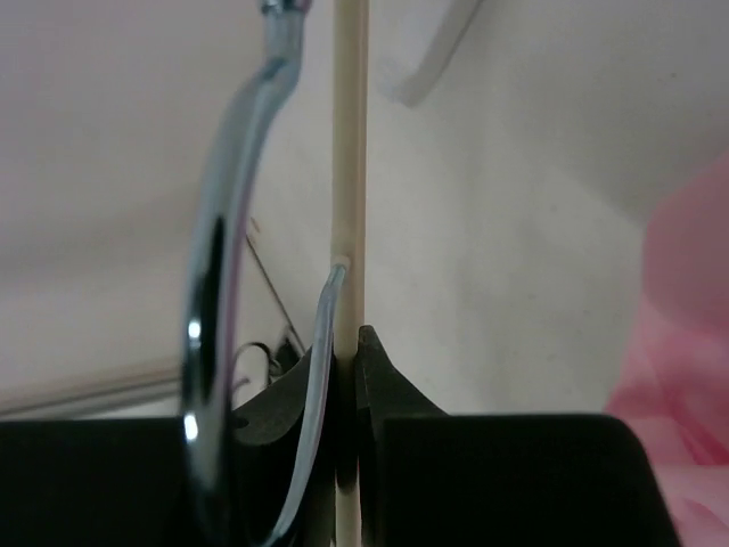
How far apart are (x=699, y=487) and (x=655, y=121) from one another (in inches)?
5.57

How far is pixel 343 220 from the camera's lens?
0.407 feet

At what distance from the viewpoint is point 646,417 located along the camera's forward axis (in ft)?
0.598

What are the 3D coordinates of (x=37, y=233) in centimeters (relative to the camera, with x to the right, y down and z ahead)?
(-33.4, -4.4, 45.0)

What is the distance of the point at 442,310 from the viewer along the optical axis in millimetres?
285

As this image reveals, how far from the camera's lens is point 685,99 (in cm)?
16.9

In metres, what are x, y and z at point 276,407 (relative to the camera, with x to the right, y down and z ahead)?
(-0.017, 0.024, 0.083)

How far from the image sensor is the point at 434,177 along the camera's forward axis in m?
0.282

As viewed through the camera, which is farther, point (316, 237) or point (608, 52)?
point (316, 237)

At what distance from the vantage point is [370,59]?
32.5cm

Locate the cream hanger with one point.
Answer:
[350, 171]

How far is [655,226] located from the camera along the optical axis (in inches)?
7.05

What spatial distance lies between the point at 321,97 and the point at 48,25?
21.6 centimetres

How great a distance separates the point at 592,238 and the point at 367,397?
0.159 meters

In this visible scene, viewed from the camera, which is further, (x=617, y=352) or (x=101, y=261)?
(x=101, y=261)

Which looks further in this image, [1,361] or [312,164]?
[1,361]

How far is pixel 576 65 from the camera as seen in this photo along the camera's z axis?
0.202 m

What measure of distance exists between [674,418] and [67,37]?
0.472 metres
